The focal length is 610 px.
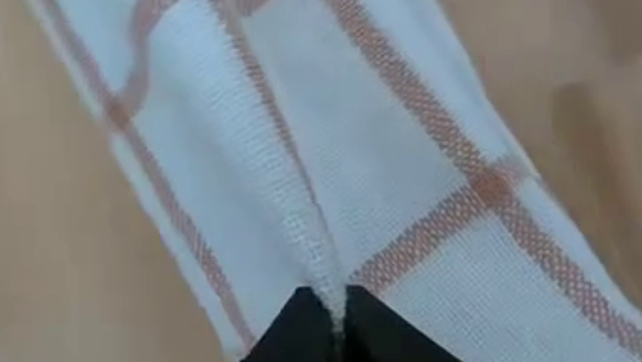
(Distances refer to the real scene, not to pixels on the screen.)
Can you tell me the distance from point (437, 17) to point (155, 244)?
0.10 m

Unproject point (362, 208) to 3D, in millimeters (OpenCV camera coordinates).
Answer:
(9, 6, 134)

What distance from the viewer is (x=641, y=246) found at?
0.15 meters

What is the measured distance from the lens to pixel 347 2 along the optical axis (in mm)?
146

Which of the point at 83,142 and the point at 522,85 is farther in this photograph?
the point at 83,142

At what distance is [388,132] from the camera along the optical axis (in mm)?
139

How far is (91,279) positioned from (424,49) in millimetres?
112

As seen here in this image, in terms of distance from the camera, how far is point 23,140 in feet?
0.57

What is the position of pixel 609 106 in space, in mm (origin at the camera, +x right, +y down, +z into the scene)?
(67, -17, 147)

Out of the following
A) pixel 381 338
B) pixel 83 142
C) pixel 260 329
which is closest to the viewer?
pixel 381 338

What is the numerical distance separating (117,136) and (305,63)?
0.188 feet

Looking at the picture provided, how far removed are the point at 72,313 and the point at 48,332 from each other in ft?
0.04

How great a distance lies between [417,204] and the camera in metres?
0.13

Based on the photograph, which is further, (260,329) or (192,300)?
(192,300)

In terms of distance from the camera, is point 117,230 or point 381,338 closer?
point 381,338

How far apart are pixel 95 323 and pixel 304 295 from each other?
0.328ft

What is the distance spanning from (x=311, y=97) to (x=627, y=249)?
0.08 metres

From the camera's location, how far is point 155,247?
6.64 inches

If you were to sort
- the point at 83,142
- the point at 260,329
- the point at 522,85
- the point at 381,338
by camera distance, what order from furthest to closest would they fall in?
the point at 83,142 → the point at 522,85 → the point at 260,329 → the point at 381,338

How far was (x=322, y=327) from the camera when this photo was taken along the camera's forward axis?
85 mm

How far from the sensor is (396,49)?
0.465 ft

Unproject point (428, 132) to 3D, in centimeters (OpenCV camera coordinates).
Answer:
(2.3, -1.0, 13.7)

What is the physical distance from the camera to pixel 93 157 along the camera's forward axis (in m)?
0.17
